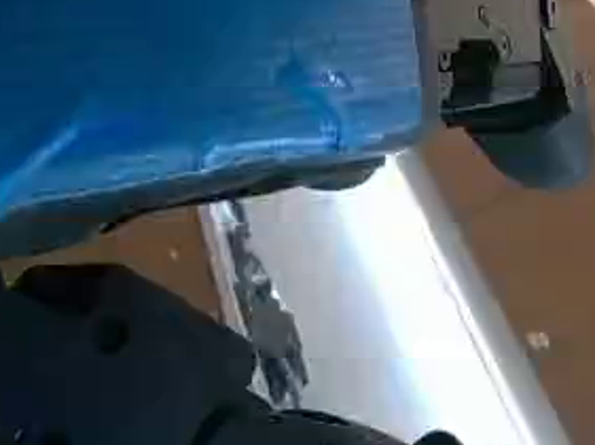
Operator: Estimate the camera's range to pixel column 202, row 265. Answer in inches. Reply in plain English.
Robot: Measured from the camera, pixel column 202, row 265 is 98.3 inches away.
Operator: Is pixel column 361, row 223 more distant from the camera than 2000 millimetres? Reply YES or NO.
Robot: YES
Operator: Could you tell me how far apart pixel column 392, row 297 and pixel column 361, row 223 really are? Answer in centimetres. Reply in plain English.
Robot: Measured in 3D, the distance from pixel column 392, row 297 to pixel column 361, row 223 is 38.1 centimetres.
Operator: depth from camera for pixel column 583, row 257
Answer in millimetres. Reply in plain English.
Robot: From where the picture was taken, pixel column 583, row 257 is about 2269 millimetres away.
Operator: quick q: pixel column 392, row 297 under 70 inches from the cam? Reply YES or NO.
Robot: NO
